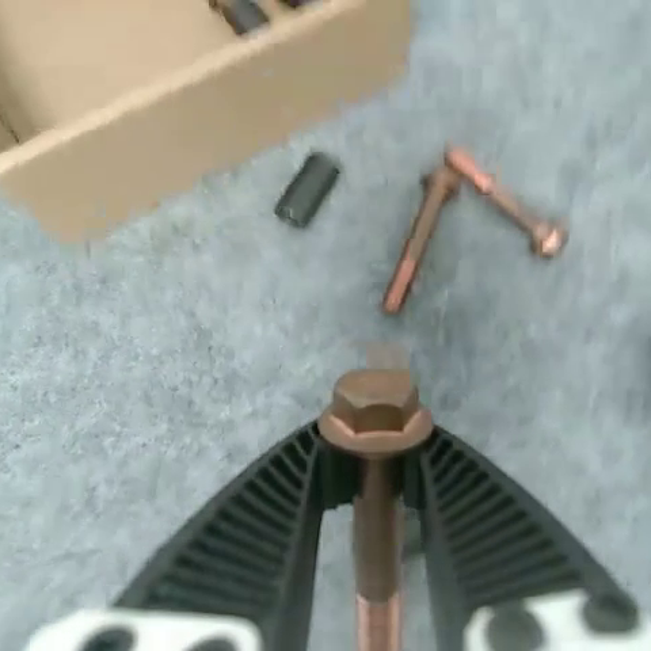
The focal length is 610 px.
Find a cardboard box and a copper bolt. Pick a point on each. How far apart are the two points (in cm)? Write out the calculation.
Cardboard box: at (133, 136), depth: about 24.9 cm
Copper bolt: at (547, 236), depth: about 28.8 cm
Difference in the image plane: about 18.0 cm
Depth difference = 28.8 - 24.9 = 3.9 cm
Straight-line distance = sqrt(difference in the image plane^2 + depth difference^2) = sqrt(18.0^2 + 3.9^2) = 18.4 cm
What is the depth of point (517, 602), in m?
0.08
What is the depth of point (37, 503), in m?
0.26
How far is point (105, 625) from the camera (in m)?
0.07
